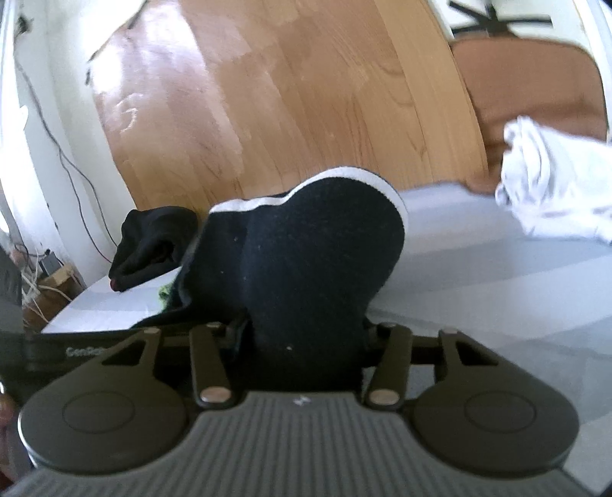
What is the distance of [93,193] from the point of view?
85.1 cm

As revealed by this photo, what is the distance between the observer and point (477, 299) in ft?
0.58

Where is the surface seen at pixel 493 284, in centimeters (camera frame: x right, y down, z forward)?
(14.5, 2.7, 18.1)

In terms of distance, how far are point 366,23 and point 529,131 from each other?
0.30 m

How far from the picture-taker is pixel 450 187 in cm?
41.6

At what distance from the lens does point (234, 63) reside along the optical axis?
0.45m

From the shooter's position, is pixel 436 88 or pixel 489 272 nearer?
pixel 489 272

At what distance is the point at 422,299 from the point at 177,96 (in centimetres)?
61.5

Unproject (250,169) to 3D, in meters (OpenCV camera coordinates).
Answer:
(-0.107, -0.158, 0.546)

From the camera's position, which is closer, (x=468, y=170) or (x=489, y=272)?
(x=489, y=272)

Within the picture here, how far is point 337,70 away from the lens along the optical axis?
405mm

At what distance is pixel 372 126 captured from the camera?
433 mm

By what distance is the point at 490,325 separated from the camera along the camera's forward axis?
14.9 centimetres

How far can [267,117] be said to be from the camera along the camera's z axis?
485 millimetres

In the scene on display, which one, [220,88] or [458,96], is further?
[220,88]

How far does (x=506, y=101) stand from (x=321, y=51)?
0.32m

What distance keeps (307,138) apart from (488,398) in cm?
49.2

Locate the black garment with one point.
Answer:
(314, 260)
